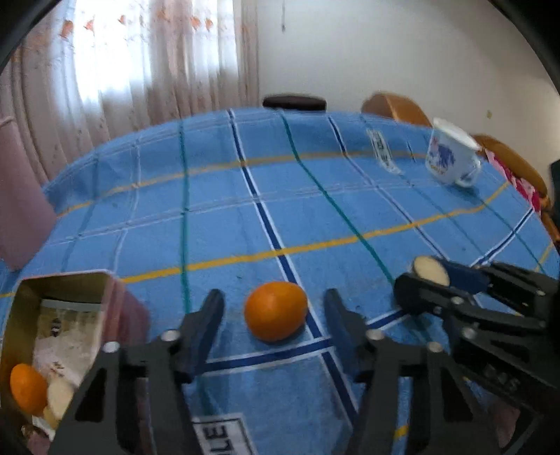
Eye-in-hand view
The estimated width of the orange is 3.9 cm.
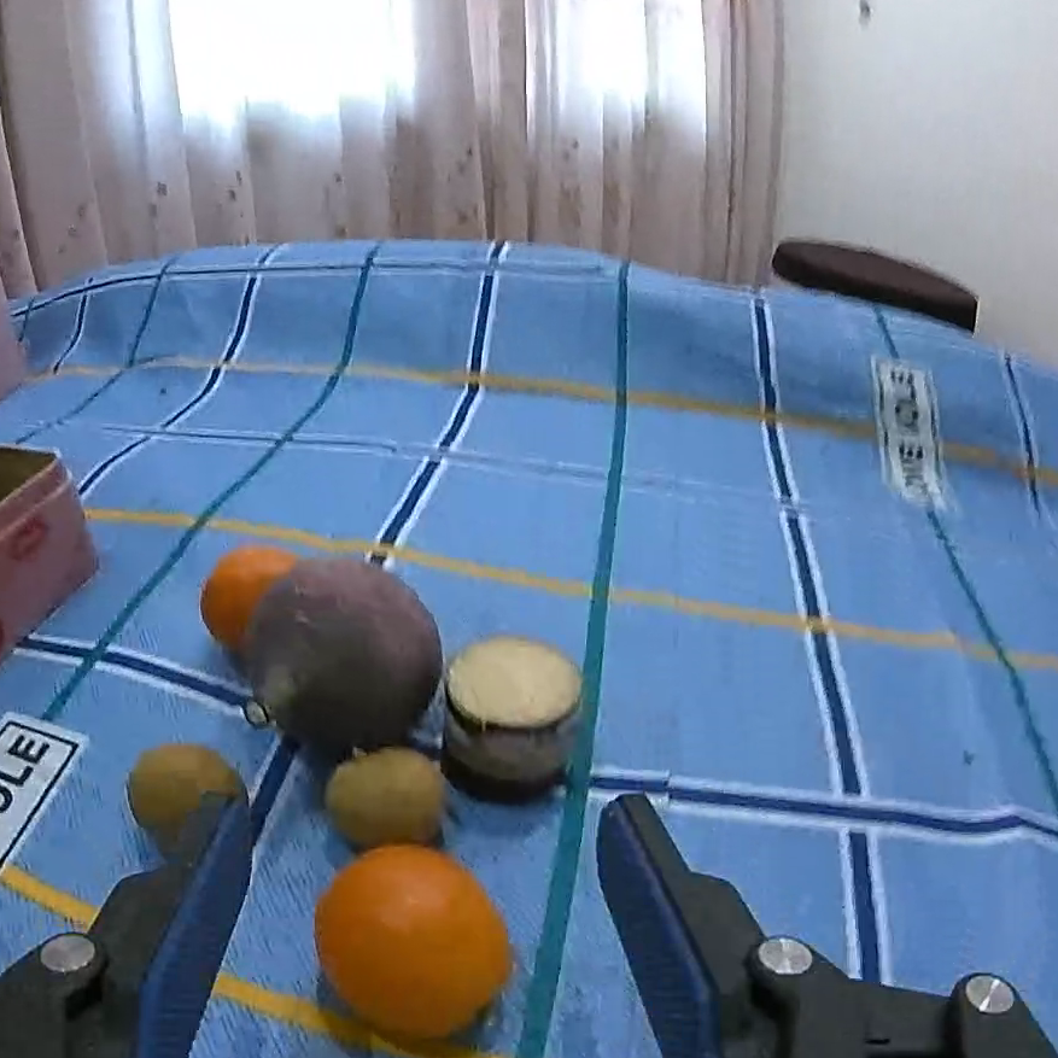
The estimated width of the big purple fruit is 4.9 cm.
